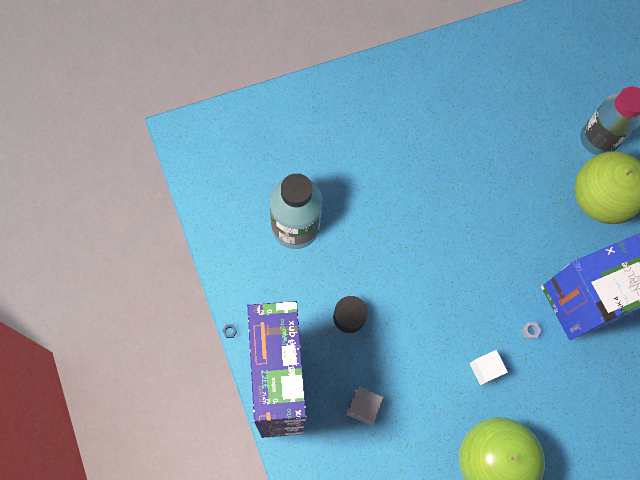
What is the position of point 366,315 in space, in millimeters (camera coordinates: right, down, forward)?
(47, 77, 765)

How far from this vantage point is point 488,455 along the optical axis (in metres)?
0.683

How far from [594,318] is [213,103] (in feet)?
1.540

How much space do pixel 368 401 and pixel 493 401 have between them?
0.133 m

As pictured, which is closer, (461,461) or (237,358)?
(461,461)

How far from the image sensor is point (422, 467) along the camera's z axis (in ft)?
2.438

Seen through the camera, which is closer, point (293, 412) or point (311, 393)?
point (293, 412)

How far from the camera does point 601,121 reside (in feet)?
2.659

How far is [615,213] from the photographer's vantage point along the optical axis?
0.783 meters

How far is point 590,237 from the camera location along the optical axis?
0.827 metres

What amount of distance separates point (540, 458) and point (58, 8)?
5.452 feet

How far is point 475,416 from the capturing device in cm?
76.1

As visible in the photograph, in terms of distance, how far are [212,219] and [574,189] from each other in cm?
39.4

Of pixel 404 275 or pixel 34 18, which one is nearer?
pixel 404 275

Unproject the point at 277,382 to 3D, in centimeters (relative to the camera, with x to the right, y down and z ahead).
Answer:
(-3.3, 11.0, 58.1)

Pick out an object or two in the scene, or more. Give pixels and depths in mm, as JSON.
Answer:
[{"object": "cap", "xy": [350, 314], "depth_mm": 764}, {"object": "bottle", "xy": [295, 211], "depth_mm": 726}]

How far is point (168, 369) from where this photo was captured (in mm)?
1612

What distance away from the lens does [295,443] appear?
0.746 metres
